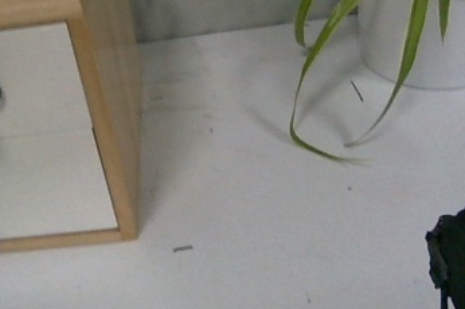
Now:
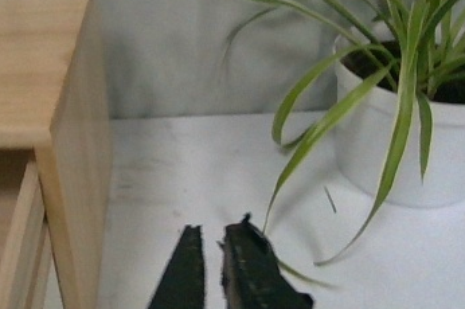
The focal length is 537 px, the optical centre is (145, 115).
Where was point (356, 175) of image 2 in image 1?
[381, 65]
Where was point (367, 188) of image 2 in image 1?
[392, 76]
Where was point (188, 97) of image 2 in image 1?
[210, 12]
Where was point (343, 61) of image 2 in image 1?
out of view
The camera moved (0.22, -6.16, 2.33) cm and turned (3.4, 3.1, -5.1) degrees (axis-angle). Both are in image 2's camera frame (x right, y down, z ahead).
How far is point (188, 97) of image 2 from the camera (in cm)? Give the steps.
In image 1: (210, 12)
Lens distortion: small
Without the rotation = (210, 12) rotated by (-3.4, -3.1, 5.1) degrees = (188, 50)
Shift in y = 50 - 97 = -47 px
Pixels from centre = 50 - 115 = -65 px
Depth = (focal length * move down - pixels from centre * move ahead) / shift = (537 * (-6.16) - (-65) * 2.33) / (-47) = (-3307.92 - (-151.45)) / (-47) = -3156.47 / (-47) = 67.2 cm
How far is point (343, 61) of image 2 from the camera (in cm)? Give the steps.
In image 1: out of view, so can't triangulate
Estimated depth: about 54.5 cm
